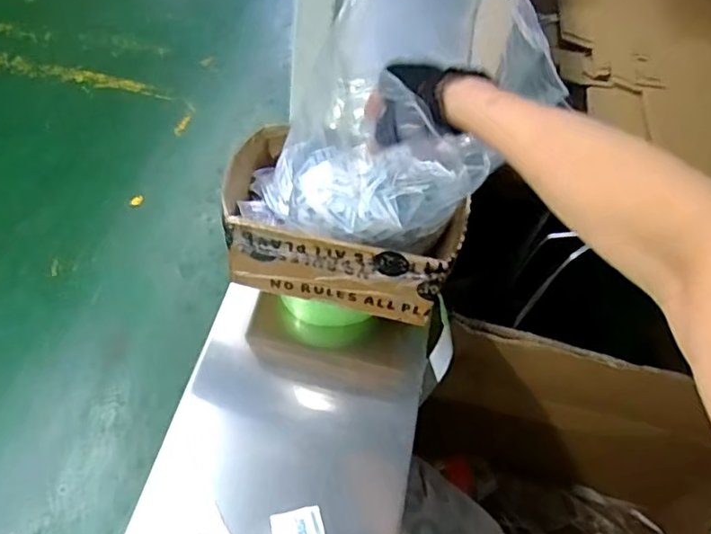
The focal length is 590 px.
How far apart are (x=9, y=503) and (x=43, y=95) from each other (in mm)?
603

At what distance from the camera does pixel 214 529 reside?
523mm

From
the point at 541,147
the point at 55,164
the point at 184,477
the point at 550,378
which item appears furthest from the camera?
the point at 550,378

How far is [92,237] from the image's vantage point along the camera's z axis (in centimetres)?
73.8

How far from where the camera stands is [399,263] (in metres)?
0.556

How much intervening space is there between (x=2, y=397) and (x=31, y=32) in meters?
0.658

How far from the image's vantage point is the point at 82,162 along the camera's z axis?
0.811 m

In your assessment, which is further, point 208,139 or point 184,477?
point 208,139

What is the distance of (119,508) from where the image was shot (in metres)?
0.552

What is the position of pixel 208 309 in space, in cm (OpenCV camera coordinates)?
(-17.2, 5.0, 69.4)

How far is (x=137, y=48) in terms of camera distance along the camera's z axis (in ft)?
3.201

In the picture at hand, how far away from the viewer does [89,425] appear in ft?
1.943

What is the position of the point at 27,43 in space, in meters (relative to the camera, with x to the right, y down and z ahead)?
(-0.534, -0.363, 0.953)

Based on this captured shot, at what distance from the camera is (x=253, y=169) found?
0.662 m

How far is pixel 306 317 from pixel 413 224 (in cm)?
17.6

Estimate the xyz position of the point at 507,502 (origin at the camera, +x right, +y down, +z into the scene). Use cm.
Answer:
(32.0, 49.6, 125.9)

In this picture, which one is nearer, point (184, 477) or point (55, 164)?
point (184, 477)

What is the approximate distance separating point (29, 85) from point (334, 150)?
581 millimetres

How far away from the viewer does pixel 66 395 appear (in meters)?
0.608

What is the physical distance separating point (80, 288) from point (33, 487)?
23.2cm

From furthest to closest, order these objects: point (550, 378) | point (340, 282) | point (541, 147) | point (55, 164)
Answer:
point (550, 378) → point (55, 164) → point (340, 282) → point (541, 147)

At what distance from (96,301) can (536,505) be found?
3.323 feet

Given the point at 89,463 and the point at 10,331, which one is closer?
the point at 89,463
